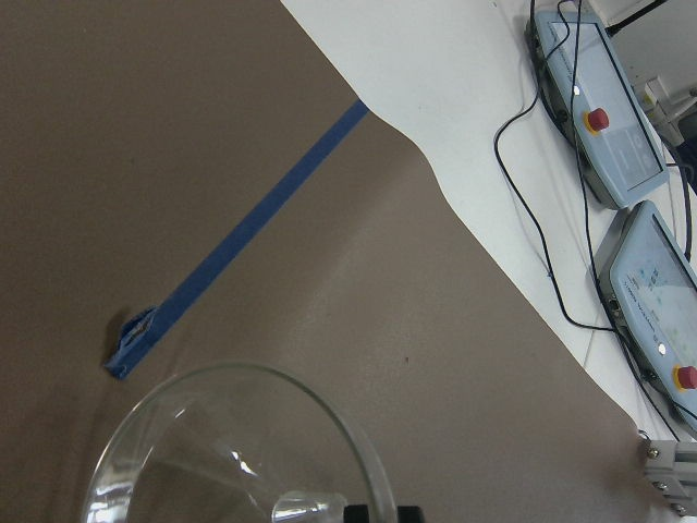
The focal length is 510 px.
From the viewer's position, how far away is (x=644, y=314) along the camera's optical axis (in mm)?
650

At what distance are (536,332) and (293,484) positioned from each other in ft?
0.733

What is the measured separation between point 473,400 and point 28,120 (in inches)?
11.08

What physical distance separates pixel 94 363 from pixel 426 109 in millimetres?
430

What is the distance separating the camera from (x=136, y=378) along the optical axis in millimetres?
211

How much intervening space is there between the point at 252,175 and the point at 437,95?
13.74 inches

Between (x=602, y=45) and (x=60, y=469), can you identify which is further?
(x=602, y=45)

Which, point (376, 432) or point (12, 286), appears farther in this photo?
point (376, 432)

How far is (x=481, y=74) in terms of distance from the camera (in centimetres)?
61.6

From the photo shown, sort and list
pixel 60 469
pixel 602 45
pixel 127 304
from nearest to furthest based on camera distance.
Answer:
1. pixel 60 469
2. pixel 127 304
3. pixel 602 45

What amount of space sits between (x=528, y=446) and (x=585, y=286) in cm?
36.0

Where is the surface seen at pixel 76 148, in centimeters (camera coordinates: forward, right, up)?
(22.0, -11.8, 5.0)

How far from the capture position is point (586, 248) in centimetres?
66.4

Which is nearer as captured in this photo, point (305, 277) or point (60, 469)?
point (60, 469)

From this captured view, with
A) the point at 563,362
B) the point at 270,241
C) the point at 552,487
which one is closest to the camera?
the point at 270,241

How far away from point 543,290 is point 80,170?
1.656ft

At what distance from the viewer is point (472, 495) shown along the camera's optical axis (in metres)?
0.302

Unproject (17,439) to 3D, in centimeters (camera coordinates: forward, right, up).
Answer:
(18.3, -12.0, -6.4)

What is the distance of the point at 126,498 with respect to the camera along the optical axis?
19.8 cm

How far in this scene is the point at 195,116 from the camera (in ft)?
0.844

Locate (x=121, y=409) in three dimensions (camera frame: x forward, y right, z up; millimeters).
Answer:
(205, -92, -59)

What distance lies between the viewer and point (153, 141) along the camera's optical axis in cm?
24.1

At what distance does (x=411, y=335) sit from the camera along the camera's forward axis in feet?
1.000
